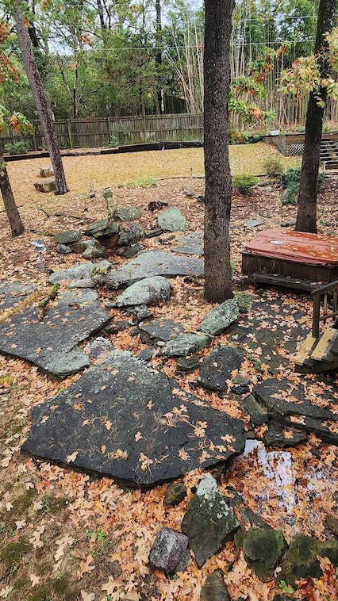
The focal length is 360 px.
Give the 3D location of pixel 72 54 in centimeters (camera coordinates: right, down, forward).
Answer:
(-503, -1282, 1757)

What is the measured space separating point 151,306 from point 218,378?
1786 mm

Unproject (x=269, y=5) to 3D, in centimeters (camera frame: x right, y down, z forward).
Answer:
(220, -650, 717)

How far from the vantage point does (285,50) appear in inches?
216

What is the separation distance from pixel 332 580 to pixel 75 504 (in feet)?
6.51

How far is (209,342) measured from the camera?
4948 mm

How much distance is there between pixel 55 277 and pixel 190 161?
33.1ft

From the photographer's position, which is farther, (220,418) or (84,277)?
(84,277)

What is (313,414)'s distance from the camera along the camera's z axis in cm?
381

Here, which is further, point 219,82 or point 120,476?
point 219,82

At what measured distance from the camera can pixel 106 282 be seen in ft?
20.6

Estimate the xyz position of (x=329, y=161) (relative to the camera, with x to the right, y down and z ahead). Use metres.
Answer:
(6.12, -5.34, 13.13)

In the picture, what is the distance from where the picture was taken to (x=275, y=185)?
1157 centimetres

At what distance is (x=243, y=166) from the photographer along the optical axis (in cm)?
1368

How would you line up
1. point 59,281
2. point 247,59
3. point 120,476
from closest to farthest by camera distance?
point 120,476 < point 59,281 < point 247,59

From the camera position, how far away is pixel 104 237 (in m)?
7.57

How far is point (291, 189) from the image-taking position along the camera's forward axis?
32.6 feet

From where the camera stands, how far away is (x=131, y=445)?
3.67m

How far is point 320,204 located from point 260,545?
9.38m

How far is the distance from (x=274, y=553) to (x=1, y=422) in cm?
285

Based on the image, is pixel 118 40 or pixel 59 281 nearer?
pixel 59 281

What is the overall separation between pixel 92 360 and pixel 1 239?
4.93 meters

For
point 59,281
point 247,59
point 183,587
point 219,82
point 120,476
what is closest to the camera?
point 183,587
